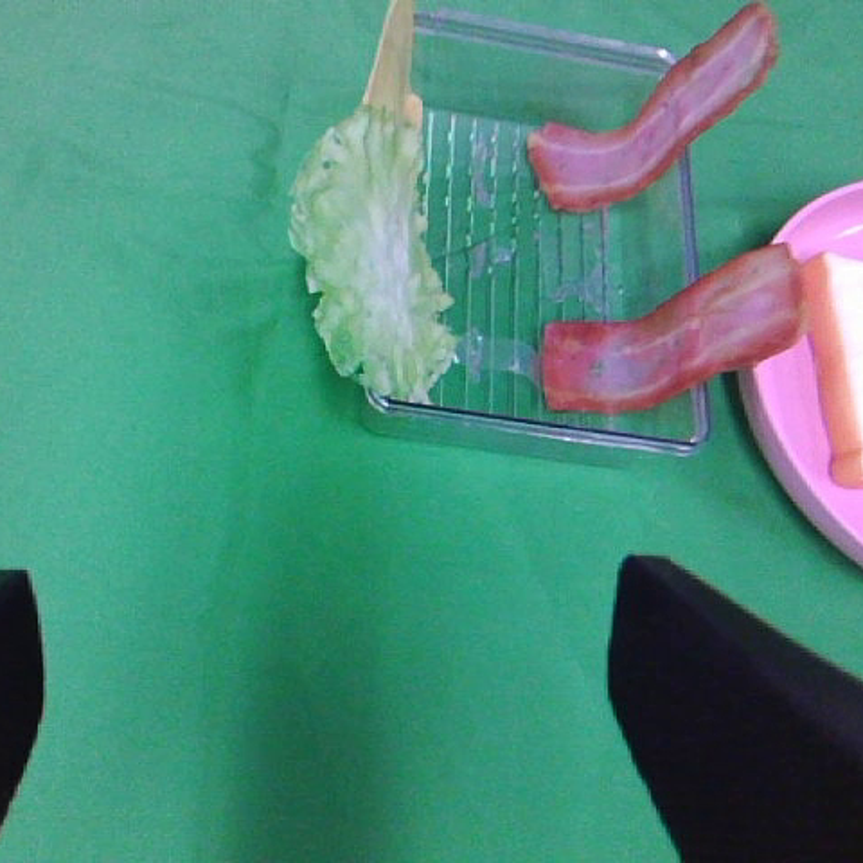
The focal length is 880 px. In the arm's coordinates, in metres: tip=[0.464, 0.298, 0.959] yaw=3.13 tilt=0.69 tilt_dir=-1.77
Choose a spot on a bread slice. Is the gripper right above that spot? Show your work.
Bread slice: at (851, 295)
Spot straight below the gripper: (216, 656)
Offset right in the image ≈ 0.277 m
Offset up in the image ≈ 0.161 m
Image right, in the arm's axes = (cos(yaw), sin(yaw)) = (cos(3.13), sin(3.13)) = (-1.000, 0.012)
Image up, in the arm's axes = (-sin(yaw), cos(yaw)) = (-0.012, -1.000)
Move = offset right · image right + offset up · image up = 0.277 · (-1.000, 0.012) + 0.161 · (-0.012, -1.000) = (-0.279, -0.158) m
New position = tip + move = (0.464, 0.298) + (-0.279, -0.158) = (0.185, 0.140) m
Length of the move = √((-0.279)² + (-0.158)²) = 0.321 m
Lined up (within 0.02 m)? 0.321 ≥ 0.02, so no
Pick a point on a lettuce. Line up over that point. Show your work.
Lettuce: at (355, 214)
Spot straight below the gripper: (216, 656)
Offset right in the image ≈ 0.039 m
Offset up in the image ≈ 0.154 m
Image right, in the arm's axes = (cos(yaw), sin(yaw)) = (cos(3.13), sin(3.13)) = (-1.000, 0.012)
Image up, in the arm's axes = (-sin(yaw), cos(yaw)) = (-0.012, -1.000)
Move = offset right · image right + offset up · image up = 0.039 · (-1.000, 0.012) + 0.154 · (-0.012, -1.000) = (-0.041, -0.154) m
New position = tip + move = (0.464, 0.298) + (-0.041, -0.154) = (0.423, 0.144) m
Length of the move = √((-0.041)² + (-0.154)²) = 0.159 m
Lined up before the move (within 0.02 m)? 0.159 ≥ 0.02, so no
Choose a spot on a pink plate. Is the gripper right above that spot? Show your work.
Pink plate: at (854, 220)
Spot straight below the gripper: (216, 656)
Offset right in the image ≈ 0.297 m
Offset up in the image ≈ 0.207 m
Image right, in the arm's axes = (cos(yaw), sin(yaw)) = (cos(3.13), sin(3.13)) = (-1.000, 0.012)
Image up, in the arm's axes = (-sin(yaw), cos(yaw)) = (-0.012, -1.000)
Move = offset right · image right + offset up · image up = 0.297 · (-1.000, 0.012) + 0.207 · (-0.012, -1.000) = (-0.299, -0.203) m
New position = tip + move = (0.464, 0.298) + (-0.299, -0.203) = (0.165, 0.095) m
Length of the move = √((-0.299)² + (-0.203)²) = 0.361 m
Lined up (within 0.02 m)? 0.361 ≥ 0.02, so no
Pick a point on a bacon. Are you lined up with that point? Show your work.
Bacon: at (587, 169)
Spot straight below the gripper: (216, 656)
Offset right in the image ≈ 0.167 m
Offset up in the image ≈ 0.228 m
Image right, in the arm's axes = (cos(yaw), sin(yaw)) = (cos(3.13), sin(3.13)) = (-1.000, 0.012)
Image up, in the arm's axes = (-sin(yaw), cos(yaw)) = (-0.012, -1.000)
Move = offset right · image right + offset up · image up = 0.167 · (-1.000, 0.012) + 0.228 · (-0.012, -1.000) = (-0.170, -0.226) m
New position = tip + move = (0.464, 0.298) + (-0.170, -0.226) = (0.294, 0.072) m
Length of the move = √((-0.170)² + (-0.226)²) = 0.283 m
Lined up (within 0.02 m)? 0.283 ≥ 0.02, so no
